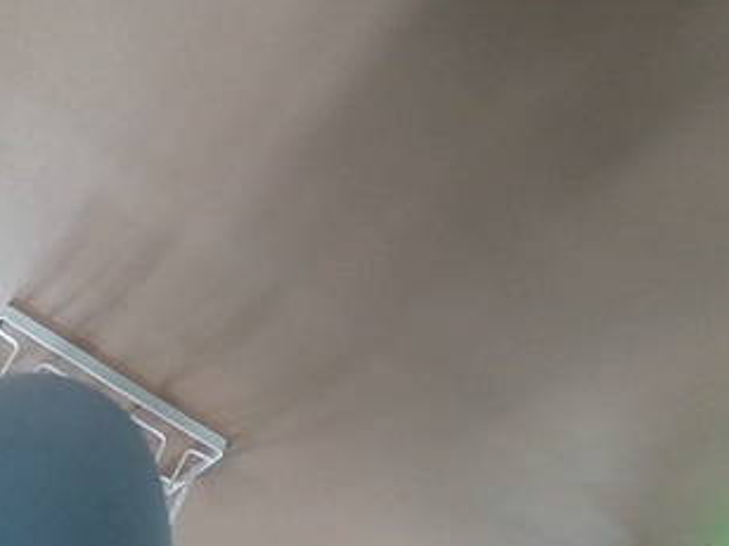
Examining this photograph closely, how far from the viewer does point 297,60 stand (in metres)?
0.491

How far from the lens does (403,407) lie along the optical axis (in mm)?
687

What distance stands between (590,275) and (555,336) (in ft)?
0.193

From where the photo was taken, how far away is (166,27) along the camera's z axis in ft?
1.626

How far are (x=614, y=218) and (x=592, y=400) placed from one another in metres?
0.161

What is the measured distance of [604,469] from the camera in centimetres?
67.6

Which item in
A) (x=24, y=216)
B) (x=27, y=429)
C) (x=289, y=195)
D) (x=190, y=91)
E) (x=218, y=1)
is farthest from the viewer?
(x=24, y=216)

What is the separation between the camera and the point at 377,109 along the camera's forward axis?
501 millimetres

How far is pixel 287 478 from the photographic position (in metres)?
0.813

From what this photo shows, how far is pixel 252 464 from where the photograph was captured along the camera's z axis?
81.4 centimetres

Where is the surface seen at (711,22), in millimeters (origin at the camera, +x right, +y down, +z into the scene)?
(147, -107, 424)

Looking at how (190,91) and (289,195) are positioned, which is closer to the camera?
(190,91)

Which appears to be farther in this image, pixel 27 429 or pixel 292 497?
pixel 292 497

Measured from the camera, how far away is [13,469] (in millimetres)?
146

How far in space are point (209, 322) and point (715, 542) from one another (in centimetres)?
40.6

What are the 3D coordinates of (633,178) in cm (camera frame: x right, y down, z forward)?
(13.4, -4.7, 49.3)

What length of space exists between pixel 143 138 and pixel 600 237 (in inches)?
10.77

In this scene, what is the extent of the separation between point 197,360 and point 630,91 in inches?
15.65

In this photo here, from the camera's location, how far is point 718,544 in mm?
705

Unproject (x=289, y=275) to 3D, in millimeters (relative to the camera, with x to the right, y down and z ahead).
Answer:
(-51, 2, 615)

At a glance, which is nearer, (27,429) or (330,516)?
(27,429)

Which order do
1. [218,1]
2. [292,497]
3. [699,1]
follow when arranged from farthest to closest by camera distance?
[292,497], [218,1], [699,1]

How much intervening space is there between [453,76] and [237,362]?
1.043 ft
